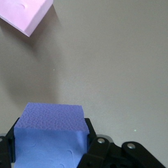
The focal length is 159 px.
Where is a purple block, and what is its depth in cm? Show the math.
Pixel: (50, 133)
Endpoints: (14, 135), (87, 135)
Span in the image = 87 - 14 = 73 px
Physical span ≈ 5.8 cm
Distance = focal length · physical span / span in the image = 159 · 5.8 / 73 = 12.6 cm
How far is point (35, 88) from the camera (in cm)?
24.8
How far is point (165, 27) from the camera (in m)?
0.26
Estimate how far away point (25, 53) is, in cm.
24.1
